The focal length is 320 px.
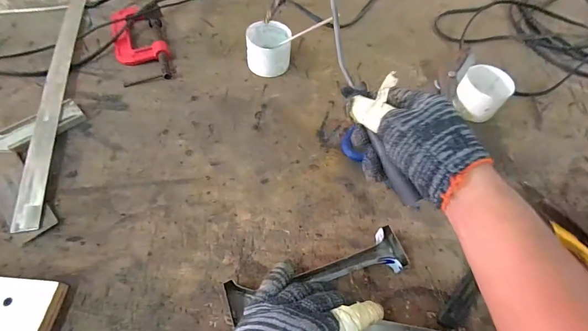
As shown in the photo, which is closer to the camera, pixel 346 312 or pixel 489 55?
pixel 346 312

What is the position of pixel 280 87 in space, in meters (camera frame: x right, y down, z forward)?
(-0.020, -0.116, 0.477)

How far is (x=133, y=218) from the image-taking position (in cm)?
35.5

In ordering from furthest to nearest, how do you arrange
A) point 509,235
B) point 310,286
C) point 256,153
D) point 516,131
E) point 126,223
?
point 516,131 → point 256,153 → point 126,223 → point 310,286 → point 509,235

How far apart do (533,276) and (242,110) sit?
0.362 meters

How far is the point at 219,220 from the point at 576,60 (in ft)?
2.099

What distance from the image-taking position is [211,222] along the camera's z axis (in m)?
0.359

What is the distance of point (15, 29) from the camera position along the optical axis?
50.7cm

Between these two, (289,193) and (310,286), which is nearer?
(310,286)

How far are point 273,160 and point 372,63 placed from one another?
249 mm

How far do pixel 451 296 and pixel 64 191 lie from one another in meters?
0.436

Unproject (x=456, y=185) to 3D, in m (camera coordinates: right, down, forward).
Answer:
(0.126, 0.016, 0.247)

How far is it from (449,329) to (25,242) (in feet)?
1.429

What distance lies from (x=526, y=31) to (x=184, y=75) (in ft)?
2.040

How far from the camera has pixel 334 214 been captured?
1.228ft

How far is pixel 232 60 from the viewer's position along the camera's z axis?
19.54 inches

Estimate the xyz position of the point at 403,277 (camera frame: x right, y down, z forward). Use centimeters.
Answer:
(11.7, 11.9, 34.1)

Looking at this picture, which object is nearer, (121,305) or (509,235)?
(509,235)

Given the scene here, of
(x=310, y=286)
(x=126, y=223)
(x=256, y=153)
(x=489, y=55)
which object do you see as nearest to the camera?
(x=310, y=286)

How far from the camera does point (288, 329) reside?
0.767 feet

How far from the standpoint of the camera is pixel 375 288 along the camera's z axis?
1.094 feet

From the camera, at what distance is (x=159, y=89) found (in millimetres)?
454

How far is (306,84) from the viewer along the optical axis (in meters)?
0.483
